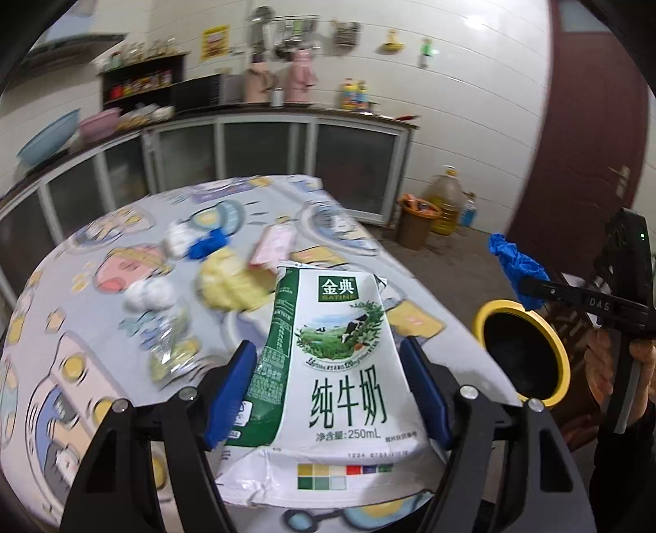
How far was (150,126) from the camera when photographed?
1.173 metres

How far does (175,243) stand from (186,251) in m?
0.026

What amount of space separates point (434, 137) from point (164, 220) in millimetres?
1810

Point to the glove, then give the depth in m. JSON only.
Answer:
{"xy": [517, 267], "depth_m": 0.197}

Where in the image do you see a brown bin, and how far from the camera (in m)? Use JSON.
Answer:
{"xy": [418, 224], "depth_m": 1.411}

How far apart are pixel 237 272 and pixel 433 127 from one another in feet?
5.962

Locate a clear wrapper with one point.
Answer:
(172, 349)

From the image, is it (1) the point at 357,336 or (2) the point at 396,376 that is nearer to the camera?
(2) the point at 396,376

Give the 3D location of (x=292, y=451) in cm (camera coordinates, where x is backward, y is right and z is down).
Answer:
(-7.1, -1.2, 5.8)

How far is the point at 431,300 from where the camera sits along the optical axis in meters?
0.387

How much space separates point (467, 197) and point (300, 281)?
6.466 feet

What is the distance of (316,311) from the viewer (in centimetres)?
13.5

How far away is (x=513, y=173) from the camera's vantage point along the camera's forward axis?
1530 millimetres

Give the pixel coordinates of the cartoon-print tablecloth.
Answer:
(82, 369)

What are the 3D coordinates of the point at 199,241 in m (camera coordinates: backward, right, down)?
(-0.410, -0.231, -0.068)

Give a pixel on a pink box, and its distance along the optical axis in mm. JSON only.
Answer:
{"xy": [273, 246], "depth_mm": 377}

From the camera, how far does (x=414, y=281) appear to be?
16.56 inches

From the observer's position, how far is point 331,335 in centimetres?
12.2

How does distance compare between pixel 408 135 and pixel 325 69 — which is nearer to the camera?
pixel 408 135

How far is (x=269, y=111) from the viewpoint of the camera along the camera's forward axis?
111.4 cm

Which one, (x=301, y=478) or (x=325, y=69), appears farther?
(x=325, y=69)

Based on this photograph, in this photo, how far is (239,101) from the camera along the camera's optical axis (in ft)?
4.595
